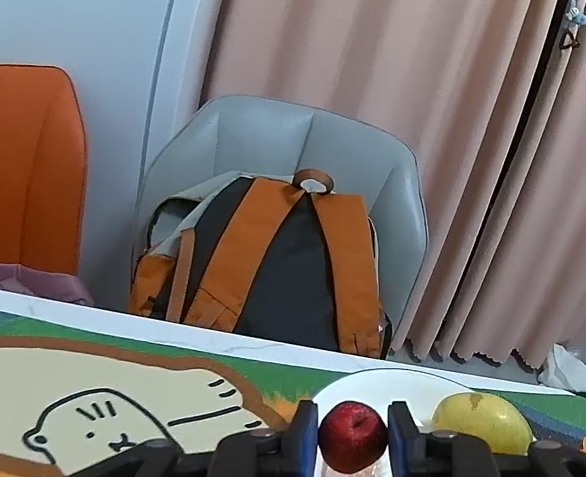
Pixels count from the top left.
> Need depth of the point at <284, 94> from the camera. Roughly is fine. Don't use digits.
One thousand three hundred sixty-nine millimetres
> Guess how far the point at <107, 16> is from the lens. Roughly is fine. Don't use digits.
Eight hundred twenty millimetres
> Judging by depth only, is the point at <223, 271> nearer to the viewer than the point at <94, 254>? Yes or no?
Yes
